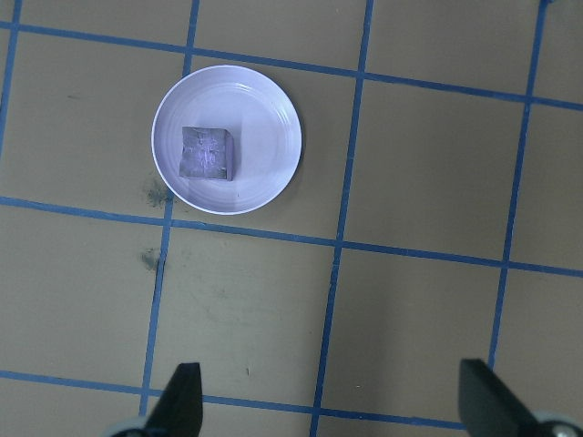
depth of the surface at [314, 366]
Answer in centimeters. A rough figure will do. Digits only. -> 59
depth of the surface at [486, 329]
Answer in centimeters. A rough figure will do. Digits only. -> 60
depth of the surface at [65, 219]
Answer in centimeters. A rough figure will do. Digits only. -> 58
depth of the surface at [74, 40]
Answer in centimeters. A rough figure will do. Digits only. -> 58
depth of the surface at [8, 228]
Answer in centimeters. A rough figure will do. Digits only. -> 57
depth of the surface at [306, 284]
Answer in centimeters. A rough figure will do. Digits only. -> 59
